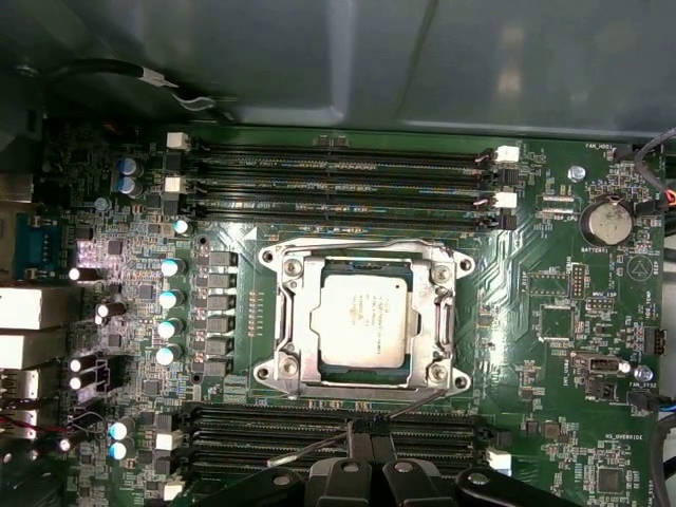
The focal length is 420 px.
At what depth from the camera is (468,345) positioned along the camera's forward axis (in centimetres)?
19.9

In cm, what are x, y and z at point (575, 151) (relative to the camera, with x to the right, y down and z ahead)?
(11.5, -5.2, 20.1)

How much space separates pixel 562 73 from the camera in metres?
0.141

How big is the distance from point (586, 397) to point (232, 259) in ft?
0.596

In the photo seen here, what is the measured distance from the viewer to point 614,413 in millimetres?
198

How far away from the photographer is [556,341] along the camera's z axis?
0.199 m

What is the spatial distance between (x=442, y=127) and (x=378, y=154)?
0.105ft

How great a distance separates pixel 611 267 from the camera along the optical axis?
0.654 feet

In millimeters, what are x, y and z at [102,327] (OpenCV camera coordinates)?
(-113, 33, 201)

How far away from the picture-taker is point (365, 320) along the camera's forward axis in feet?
0.630

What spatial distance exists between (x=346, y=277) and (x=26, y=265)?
14.9 centimetres

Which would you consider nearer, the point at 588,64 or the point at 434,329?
the point at 588,64

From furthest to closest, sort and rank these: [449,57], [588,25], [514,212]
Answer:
[514,212] > [449,57] > [588,25]

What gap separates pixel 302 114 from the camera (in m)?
0.197

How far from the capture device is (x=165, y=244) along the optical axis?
0.202 meters

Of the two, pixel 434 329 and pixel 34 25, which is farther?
pixel 434 329

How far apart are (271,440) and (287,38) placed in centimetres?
16.9
